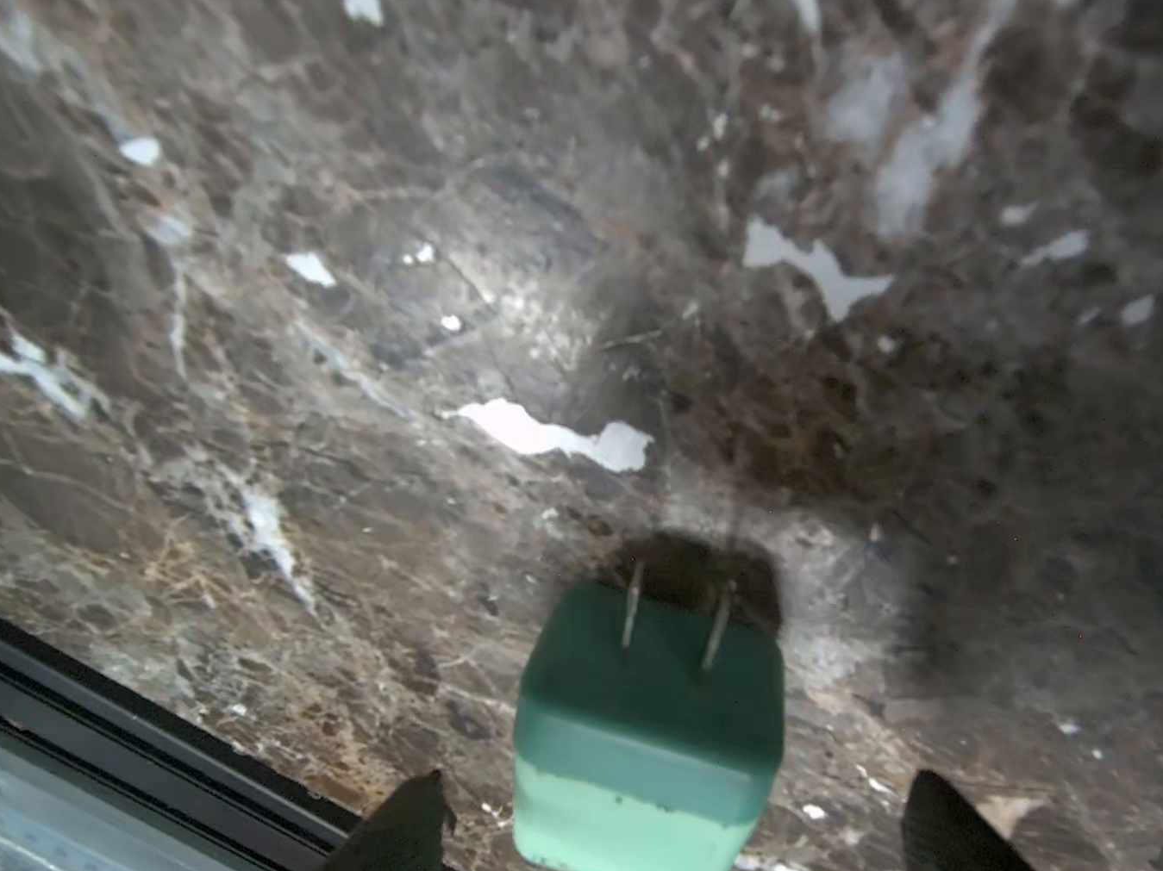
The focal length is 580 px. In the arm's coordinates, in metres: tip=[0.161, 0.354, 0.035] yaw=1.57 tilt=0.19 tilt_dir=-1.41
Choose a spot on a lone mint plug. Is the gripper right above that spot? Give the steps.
Lone mint plug: at (649, 710)
Where the gripper would land: (666, 797)
Gap right in the image: about -0.003 m
Gap up in the image: about 0.018 m
Image right, in the arm's axes = (cos(yaw), sin(yaw)) = (cos(1.57), sin(1.57)) = (0.001, 1.000)
Image up, in the arm's axes = (-sin(yaw), cos(yaw)) = (-1.000, 0.001)
Move = gap right * image right + gap up * image up = -0.003 * (0.001, 1.000) + 0.018 * (-1.000, 0.001) = (-0.018, -0.003) m
New position = tip + move = (0.161, 0.354) + (-0.018, -0.003) = (0.143, 0.351) m
Distance to move = sqrt((-0.018)^2 + (-0.003)^2) = 0.018 m
Lined up (within 0.02 m)? 0.018 < 0.02, so yes
